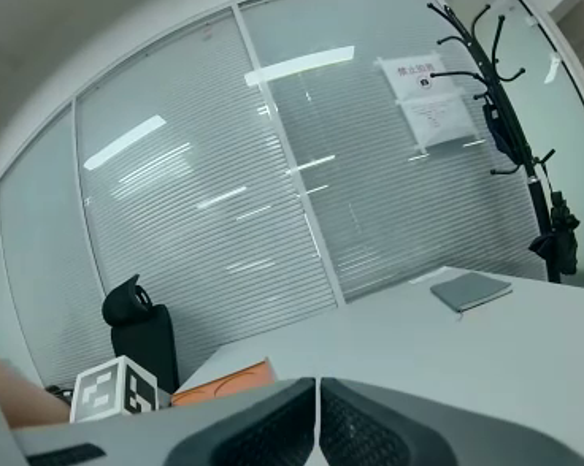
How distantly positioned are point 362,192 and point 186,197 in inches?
29.90

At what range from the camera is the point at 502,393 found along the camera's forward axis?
19.5 centimetres

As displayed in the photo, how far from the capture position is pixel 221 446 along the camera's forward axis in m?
0.06

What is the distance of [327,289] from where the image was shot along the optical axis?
0.94m

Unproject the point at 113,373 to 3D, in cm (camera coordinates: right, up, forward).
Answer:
(-17.6, -13.0, 18.3)

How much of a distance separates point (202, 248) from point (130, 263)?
15.71 inches

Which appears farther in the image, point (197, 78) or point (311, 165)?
point (197, 78)

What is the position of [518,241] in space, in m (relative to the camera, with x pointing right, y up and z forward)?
(1.067, -0.018, 0.859)

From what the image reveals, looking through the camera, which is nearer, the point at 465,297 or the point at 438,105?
the point at 465,297

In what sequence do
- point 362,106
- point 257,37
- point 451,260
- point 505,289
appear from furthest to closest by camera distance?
point 257,37 → point 362,106 → point 451,260 → point 505,289

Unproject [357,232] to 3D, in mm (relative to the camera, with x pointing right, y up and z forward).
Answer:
(266, 5, 947)

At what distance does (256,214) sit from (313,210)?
235 millimetres

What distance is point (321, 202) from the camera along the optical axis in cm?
97.0

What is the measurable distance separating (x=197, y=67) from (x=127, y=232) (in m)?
0.89

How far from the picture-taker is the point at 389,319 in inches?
23.69

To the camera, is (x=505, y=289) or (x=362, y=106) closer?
(x=505, y=289)

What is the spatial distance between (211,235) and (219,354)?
1.598ft

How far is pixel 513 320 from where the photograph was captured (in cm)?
32.1

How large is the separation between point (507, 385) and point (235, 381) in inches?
17.44

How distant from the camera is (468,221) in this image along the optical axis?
89.6cm

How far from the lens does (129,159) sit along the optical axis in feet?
3.57

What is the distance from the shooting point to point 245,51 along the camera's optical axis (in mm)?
1061

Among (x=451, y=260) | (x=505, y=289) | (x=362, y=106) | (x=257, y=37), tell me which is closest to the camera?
(x=505, y=289)
